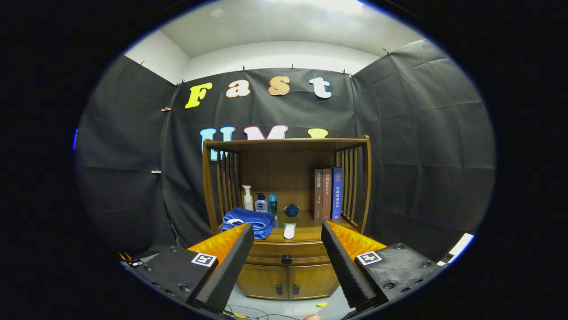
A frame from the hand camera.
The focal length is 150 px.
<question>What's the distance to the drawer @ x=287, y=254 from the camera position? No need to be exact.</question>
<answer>16 inches</answer>
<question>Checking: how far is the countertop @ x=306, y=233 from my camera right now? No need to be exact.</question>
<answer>19 inches</answer>
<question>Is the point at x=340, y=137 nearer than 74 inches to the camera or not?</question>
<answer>Yes</answer>
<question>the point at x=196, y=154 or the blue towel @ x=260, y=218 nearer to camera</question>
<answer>The blue towel @ x=260, y=218</answer>
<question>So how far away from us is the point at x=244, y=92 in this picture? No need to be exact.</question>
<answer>44 inches</answer>
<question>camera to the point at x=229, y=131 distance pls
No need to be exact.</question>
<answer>43 inches</answer>
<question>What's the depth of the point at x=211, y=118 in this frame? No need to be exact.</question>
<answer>42 inches</answer>
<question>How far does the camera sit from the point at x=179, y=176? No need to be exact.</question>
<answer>41 inches</answer>
